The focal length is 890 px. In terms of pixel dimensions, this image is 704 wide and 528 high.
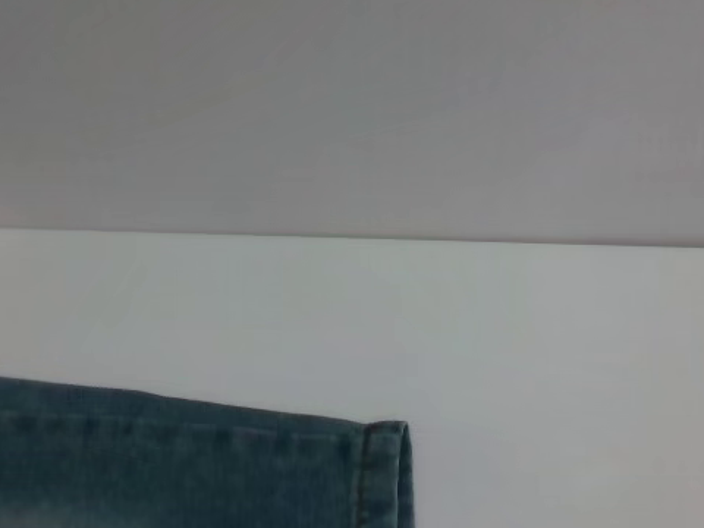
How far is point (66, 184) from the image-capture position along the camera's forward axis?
48.2 centimetres

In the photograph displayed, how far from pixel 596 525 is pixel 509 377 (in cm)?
8.1

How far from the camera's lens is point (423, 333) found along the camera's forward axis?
0.45m

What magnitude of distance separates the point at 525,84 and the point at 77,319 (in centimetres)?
25.3

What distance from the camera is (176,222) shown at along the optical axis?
0.50 m

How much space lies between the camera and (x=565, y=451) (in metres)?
0.39

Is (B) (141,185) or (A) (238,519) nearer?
(A) (238,519)

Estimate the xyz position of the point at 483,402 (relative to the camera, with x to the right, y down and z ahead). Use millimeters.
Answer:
(61, 64, 414)

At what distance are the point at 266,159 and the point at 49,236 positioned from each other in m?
0.14

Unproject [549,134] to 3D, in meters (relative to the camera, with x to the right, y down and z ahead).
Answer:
(0.095, -0.063, 0.427)

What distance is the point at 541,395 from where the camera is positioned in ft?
1.37

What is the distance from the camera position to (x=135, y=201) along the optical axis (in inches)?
19.20

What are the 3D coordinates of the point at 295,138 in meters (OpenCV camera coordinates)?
(-0.028, -0.063, 0.443)

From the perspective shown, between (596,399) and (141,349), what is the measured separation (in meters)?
0.22

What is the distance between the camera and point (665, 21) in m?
0.37

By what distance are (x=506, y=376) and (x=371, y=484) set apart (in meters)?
0.09

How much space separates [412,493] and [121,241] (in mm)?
227

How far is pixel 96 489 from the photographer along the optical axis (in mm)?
380

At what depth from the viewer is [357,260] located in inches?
19.10

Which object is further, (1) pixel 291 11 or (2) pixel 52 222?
(2) pixel 52 222
